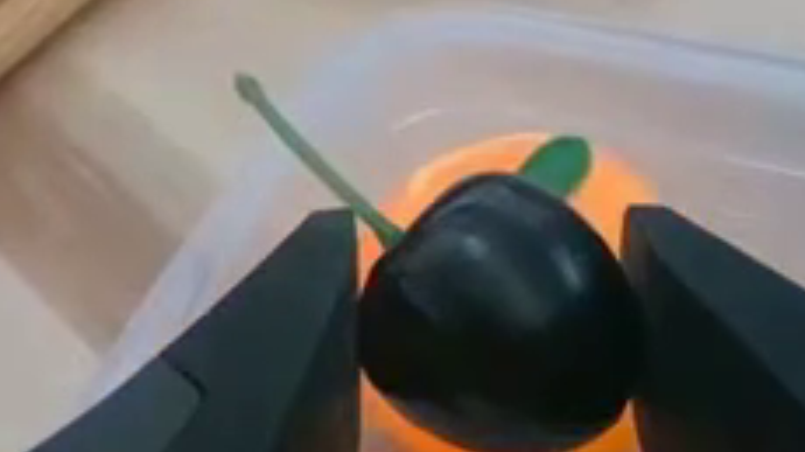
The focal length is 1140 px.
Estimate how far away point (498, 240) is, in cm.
9.6
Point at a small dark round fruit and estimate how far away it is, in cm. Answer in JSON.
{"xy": [498, 317], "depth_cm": 9.3}
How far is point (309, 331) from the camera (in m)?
0.08
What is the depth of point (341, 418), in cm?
8.5
